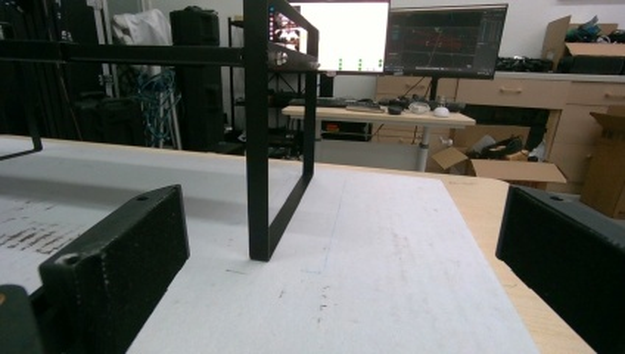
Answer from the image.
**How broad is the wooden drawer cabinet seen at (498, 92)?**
17.5 cm.

